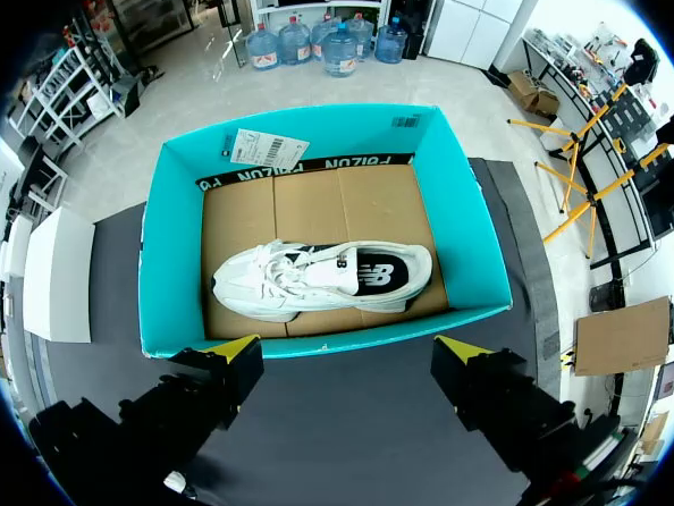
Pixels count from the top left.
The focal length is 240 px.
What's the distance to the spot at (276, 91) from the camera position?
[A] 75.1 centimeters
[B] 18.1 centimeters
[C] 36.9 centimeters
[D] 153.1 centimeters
[D]

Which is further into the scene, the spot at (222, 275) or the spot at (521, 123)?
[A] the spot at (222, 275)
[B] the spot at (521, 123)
[B]

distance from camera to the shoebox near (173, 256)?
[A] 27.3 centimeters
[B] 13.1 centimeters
[A]

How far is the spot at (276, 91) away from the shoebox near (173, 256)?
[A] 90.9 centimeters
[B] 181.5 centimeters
[B]

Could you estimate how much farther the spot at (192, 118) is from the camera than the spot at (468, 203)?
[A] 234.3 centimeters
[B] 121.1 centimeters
[B]

